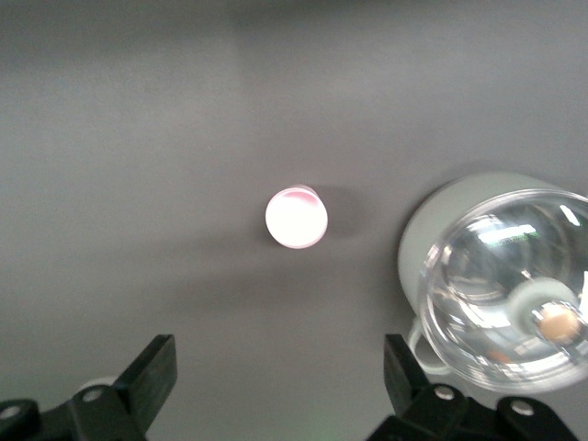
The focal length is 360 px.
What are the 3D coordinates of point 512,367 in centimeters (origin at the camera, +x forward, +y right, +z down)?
(42.4, 26.0, 17.6)

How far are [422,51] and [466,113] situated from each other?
0.101 metres

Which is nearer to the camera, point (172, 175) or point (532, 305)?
point (532, 305)

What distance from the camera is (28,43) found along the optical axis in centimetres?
49.5

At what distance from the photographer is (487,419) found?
0.325 ft

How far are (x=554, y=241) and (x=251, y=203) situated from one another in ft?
1.368

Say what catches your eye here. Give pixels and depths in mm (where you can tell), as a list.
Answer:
- cup [296,219]: 450 mm
- glass lid [501,284]

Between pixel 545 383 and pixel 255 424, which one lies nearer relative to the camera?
pixel 545 383

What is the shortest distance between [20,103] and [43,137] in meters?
0.055

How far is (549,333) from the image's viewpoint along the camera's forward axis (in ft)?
1.132

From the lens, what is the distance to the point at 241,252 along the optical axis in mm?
553

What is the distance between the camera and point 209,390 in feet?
2.044

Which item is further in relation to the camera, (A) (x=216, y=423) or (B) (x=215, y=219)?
(A) (x=216, y=423)

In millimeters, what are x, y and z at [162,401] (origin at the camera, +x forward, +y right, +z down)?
(136, -52, 69)

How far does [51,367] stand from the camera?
0.633 m

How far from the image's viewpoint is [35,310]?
60.5 cm

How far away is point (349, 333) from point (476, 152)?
33.5 cm

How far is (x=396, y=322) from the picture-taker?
0.565 m
